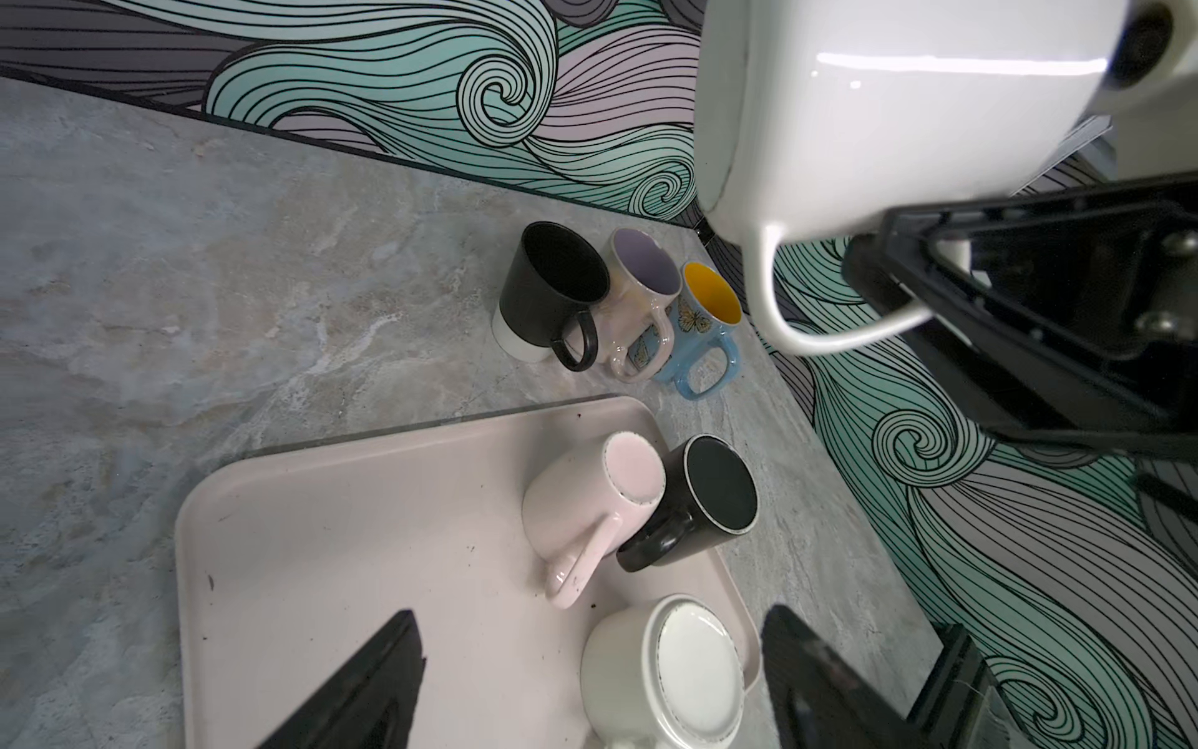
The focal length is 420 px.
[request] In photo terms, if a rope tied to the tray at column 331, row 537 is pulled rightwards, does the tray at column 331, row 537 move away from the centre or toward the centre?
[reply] toward the centre
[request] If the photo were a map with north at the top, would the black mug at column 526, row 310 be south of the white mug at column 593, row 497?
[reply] no
